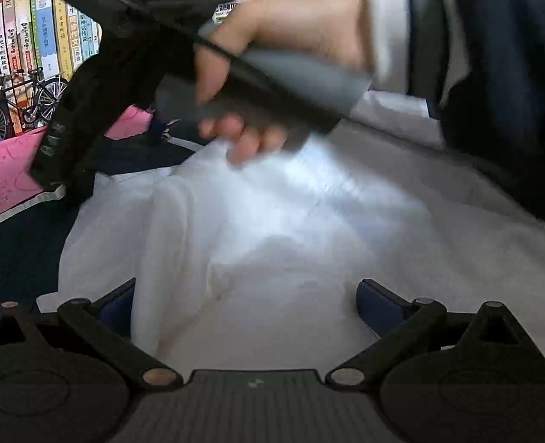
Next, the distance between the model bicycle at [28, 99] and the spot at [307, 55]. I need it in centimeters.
41.5 cm.
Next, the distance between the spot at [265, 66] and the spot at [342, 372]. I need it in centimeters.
13.2 cm.
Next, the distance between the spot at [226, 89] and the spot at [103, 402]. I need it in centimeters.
14.4 cm.
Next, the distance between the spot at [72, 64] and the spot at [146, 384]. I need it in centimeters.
48.8 cm.
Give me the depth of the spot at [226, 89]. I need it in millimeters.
151 mm.
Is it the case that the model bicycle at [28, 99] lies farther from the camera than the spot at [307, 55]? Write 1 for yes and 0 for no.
1
